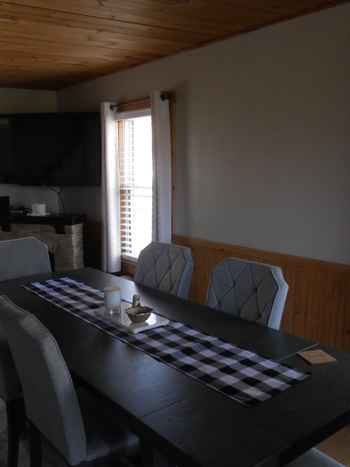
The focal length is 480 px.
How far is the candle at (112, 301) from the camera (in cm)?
236.1
